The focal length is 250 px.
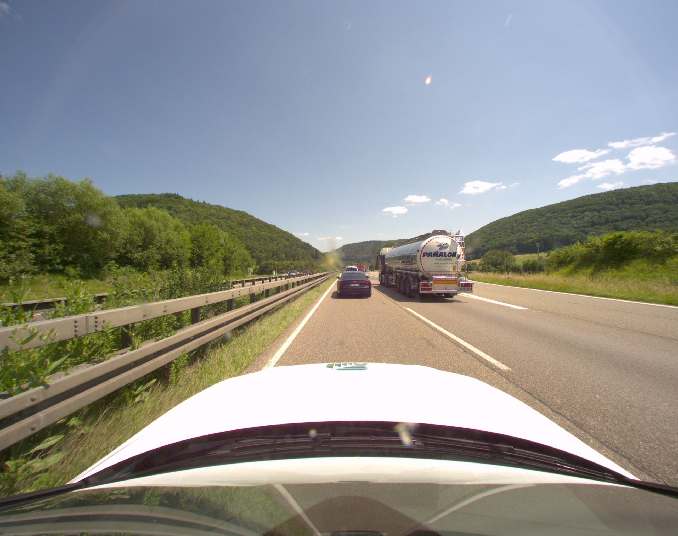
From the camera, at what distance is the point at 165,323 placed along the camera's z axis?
3.30 metres

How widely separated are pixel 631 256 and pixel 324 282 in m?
31.2

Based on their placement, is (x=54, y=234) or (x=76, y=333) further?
(x=54, y=234)

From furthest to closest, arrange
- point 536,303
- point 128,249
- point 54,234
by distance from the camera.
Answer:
1. point 128,249
2. point 54,234
3. point 536,303

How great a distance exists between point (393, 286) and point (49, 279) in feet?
94.7

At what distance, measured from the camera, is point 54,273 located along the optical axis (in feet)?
75.2

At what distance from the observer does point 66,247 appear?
24.7m

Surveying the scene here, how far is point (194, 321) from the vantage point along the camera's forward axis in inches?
171

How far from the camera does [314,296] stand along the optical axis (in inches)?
520

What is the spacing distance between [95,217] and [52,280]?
24.1 feet

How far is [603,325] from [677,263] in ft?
87.1

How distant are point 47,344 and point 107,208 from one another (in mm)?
32491

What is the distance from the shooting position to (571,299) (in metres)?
12.3

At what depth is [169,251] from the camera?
3654 cm

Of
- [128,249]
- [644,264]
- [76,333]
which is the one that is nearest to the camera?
[76,333]

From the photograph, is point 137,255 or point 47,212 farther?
point 137,255

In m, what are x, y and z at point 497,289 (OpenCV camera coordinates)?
(11.16, 1.62, 18.37)

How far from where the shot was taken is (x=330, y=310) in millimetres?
9296

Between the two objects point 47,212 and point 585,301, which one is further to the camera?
point 47,212

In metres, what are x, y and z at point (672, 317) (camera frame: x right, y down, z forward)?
(9.82, 1.50, 7.59)

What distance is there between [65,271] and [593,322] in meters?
36.3

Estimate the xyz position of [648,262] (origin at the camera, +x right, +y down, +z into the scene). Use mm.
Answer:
(28367, -327, 23630)

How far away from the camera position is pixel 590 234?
102ft
